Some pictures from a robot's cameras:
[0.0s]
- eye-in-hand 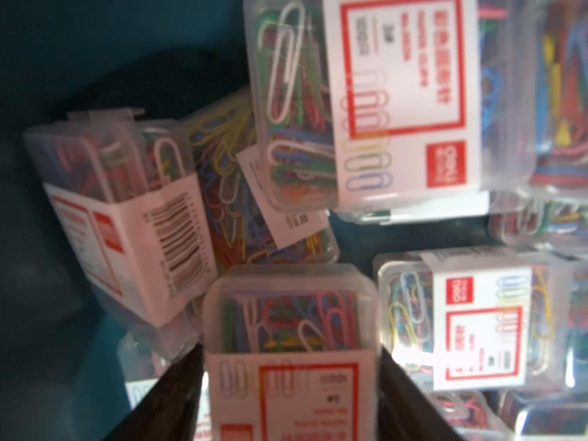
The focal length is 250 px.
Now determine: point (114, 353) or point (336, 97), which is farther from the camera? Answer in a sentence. My answer is point (114, 353).
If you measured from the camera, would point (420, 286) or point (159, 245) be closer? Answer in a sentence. The nearer one is point (159, 245).
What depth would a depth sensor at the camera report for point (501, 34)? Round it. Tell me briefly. Around 6cm.
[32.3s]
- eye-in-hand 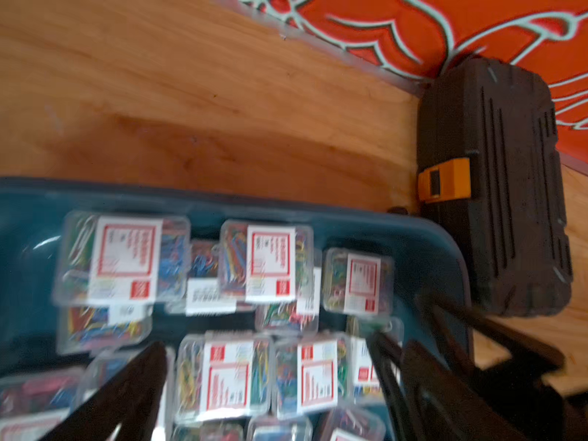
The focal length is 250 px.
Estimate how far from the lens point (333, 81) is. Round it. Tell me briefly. Estimated at 27cm.
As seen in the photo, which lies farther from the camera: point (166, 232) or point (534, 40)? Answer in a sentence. Point (534, 40) is more distant.
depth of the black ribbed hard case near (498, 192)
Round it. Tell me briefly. About 25cm from the camera.
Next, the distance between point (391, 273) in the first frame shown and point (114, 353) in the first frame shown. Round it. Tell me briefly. About 11cm, straight-line.
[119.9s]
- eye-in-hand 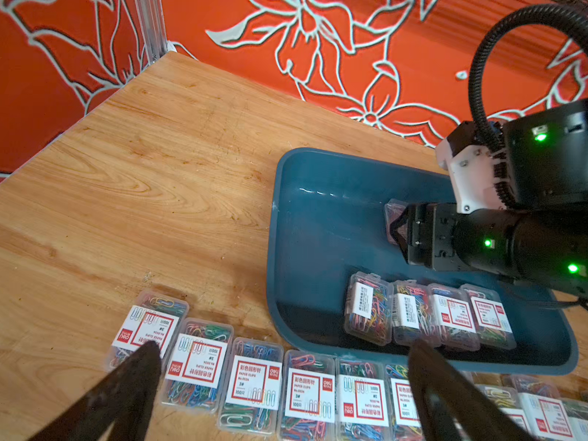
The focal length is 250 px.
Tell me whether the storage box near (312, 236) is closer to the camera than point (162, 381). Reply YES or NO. NO
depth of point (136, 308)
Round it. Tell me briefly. 24cm or so.
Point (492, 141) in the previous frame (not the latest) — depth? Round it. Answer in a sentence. I'd estimate 25cm.
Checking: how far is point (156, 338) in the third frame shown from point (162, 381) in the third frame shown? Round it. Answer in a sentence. My estimate is 4cm.
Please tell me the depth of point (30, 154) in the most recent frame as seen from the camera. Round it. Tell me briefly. Roughly 36cm.
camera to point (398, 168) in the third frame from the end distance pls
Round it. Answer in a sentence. I'd estimate 6cm.
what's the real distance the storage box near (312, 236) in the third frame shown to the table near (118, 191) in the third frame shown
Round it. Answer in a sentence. The distance is about 27cm.
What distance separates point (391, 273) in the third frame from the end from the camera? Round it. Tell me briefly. Approximately 9cm.
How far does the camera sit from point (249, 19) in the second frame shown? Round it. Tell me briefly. 25cm.
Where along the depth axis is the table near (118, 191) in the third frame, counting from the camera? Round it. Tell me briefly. Depth: 33cm.
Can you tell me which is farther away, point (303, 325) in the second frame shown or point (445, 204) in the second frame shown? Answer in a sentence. Point (445, 204) in the second frame shown, it's more distant.
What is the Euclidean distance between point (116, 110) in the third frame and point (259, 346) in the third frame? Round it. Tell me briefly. About 42cm apart.
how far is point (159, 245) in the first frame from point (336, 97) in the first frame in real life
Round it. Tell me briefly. Straight line: 6cm.
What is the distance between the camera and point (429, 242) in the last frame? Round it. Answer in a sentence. The depth is 27cm.
